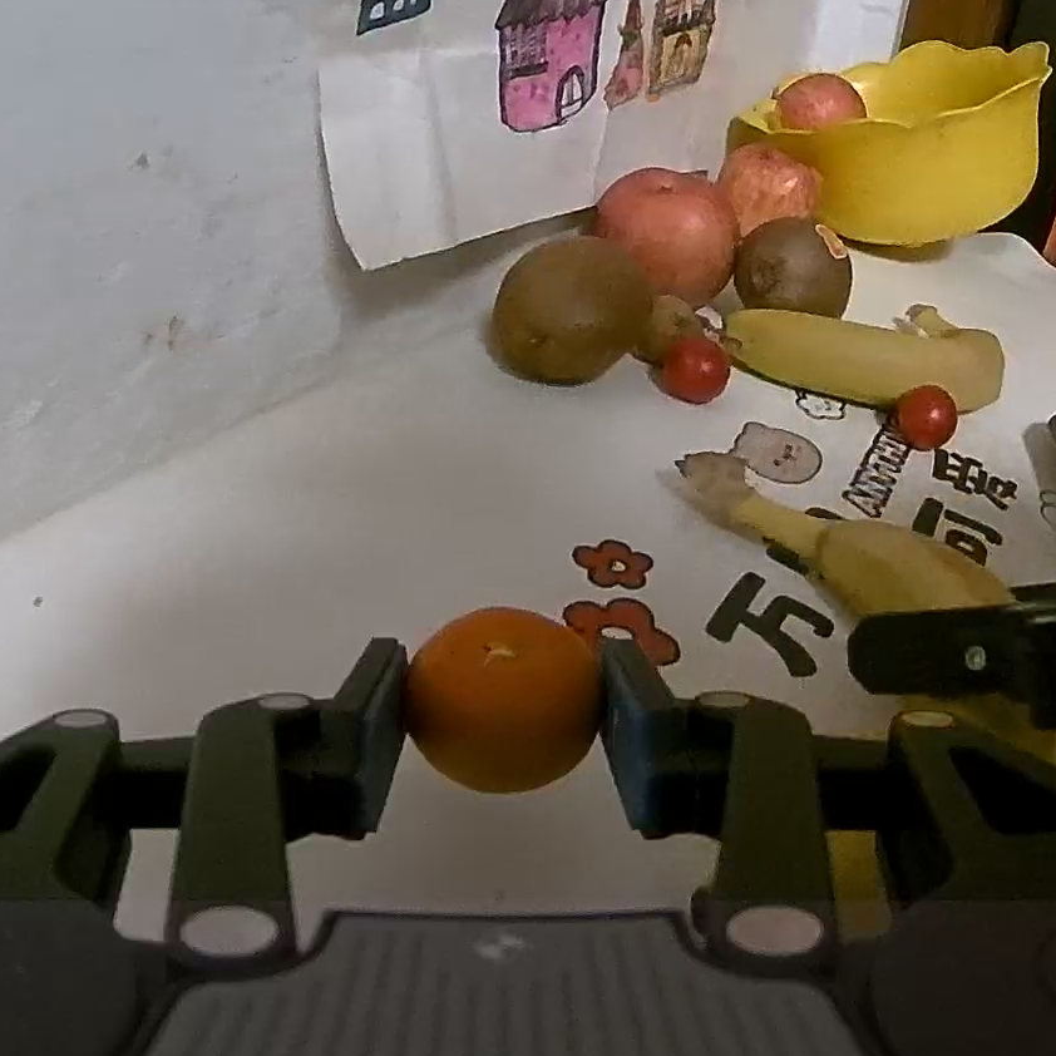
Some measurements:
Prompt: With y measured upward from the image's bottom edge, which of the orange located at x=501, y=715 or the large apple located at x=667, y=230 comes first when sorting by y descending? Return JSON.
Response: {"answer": "the large apple"}

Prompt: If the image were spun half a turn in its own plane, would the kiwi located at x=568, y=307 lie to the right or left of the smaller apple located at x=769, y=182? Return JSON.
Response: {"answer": "right"}

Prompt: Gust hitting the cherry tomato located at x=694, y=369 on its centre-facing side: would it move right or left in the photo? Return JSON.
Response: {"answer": "right"}

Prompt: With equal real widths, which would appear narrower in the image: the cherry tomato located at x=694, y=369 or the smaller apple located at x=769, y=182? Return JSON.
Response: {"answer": "the smaller apple"}

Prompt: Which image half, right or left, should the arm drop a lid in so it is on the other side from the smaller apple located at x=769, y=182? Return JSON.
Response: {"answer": "left"}

